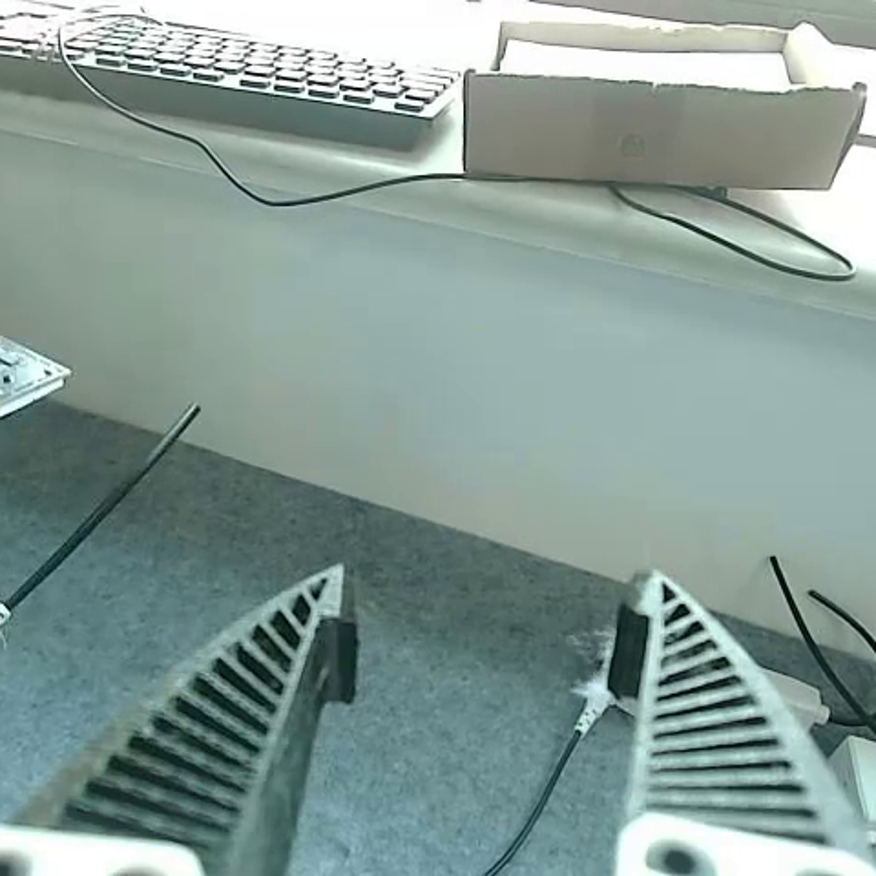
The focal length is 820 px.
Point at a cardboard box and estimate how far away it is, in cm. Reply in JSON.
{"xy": [745, 135], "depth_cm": 38.7}
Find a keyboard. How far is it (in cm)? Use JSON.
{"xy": [168, 68], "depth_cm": 45.0}
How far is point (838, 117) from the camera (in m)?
0.38
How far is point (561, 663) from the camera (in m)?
0.51
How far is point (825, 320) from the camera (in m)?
0.41
